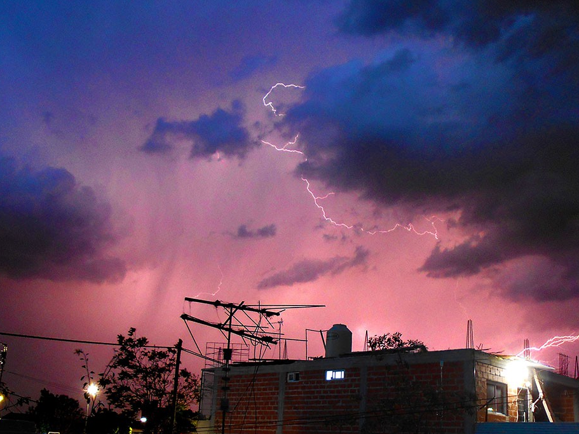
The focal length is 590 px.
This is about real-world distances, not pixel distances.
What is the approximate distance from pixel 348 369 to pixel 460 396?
19.5ft

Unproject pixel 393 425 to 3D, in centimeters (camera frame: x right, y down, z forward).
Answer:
(440, 885, 2506)

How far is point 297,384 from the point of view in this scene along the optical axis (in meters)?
30.0

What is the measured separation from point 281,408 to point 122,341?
49.9 feet

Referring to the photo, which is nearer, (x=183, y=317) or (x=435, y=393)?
(x=435, y=393)

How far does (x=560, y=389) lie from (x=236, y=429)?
54.5 ft

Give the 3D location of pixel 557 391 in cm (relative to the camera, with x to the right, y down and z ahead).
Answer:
(1322, 865, 2951)

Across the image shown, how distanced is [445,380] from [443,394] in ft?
1.94

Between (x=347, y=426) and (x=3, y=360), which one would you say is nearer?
(x=347, y=426)

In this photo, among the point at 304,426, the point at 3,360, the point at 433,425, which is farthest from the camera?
the point at 3,360

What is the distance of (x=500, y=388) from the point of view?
25.4 meters

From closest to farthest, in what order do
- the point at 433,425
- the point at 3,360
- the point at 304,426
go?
the point at 433,425, the point at 304,426, the point at 3,360

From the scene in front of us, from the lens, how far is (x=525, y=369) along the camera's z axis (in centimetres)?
2638

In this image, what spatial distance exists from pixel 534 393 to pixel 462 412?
201 inches

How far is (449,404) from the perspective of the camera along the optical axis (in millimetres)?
23698

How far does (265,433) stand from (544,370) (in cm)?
1398

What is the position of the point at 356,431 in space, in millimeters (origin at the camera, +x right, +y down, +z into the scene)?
(2982, 9629, 26497)

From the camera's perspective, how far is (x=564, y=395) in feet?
96.2

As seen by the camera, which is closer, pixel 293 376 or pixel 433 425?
pixel 433 425

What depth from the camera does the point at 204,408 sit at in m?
35.1

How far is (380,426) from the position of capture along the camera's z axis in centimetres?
2548

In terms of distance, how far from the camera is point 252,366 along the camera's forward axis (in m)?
32.8

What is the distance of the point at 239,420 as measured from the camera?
31842 millimetres
